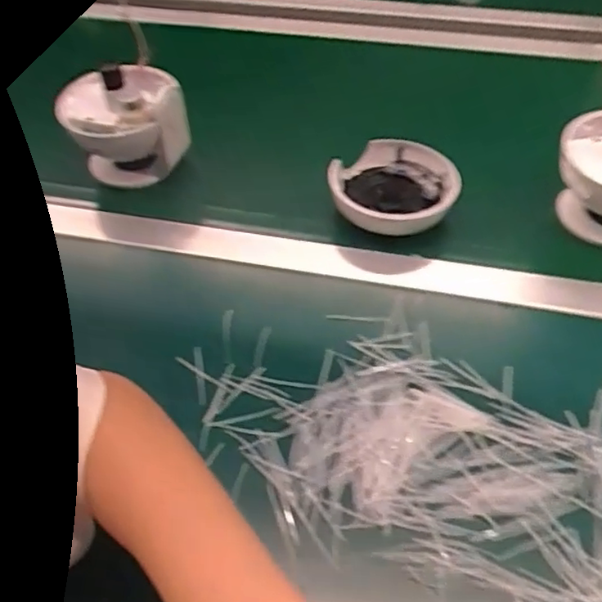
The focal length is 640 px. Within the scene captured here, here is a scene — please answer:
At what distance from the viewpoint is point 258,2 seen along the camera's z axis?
973mm

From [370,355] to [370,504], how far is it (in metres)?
0.126

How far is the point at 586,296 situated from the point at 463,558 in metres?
0.260

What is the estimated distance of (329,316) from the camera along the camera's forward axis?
0.543m

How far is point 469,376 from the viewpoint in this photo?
495mm

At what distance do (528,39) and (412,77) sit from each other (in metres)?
0.158

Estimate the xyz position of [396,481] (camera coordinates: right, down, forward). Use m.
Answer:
(0.065, 0.124, 0.442)

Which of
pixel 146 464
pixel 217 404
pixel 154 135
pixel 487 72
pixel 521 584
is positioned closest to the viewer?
pixel 146 464

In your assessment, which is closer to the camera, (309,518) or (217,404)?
(309,518)

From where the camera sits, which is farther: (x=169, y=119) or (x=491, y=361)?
(x=169, y=119)

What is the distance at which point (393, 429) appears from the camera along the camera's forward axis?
0.468 meters

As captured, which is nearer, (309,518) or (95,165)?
(309,518)

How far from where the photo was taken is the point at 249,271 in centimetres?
58.7

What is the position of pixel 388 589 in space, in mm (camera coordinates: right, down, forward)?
(55, 180, 402)

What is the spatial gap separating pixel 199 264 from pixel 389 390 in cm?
22.1

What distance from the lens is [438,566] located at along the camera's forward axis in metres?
0.406

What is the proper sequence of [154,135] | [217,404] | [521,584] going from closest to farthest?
[521,584], [217,404], [154,135]

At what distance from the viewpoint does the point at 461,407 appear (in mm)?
477

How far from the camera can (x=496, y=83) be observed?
0.890 m

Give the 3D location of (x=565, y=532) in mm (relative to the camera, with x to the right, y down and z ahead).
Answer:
(171, 149, 416)

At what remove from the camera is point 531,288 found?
0.553 meters

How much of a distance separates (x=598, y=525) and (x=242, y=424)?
0.249 m

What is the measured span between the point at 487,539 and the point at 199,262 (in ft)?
1.117
